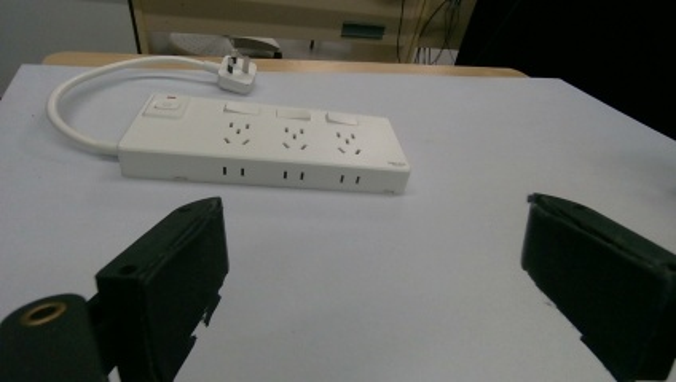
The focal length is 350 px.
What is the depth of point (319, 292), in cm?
20.4
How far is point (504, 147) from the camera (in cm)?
39.5
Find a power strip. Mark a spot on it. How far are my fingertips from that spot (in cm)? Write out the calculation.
Where the fingertips would meet: at (367, 214), depth ~ 11.4 cm
Power strip: at (198, 139), depth ~ 25.6 cm
Forward = object depth - fingertip depth = 25.6 - 11.4 = 14.2 cm
Right of the fingertips ~ -11.3 cm
Down from the fingertips ~ -4.6 cm
Distance = sqrt(forward**2 + right**2 + down**2) = sqrt(14.2**2 + (-11.3)**2 + (-4.6)**2) = 18.7 cm
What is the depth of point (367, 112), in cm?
39.8
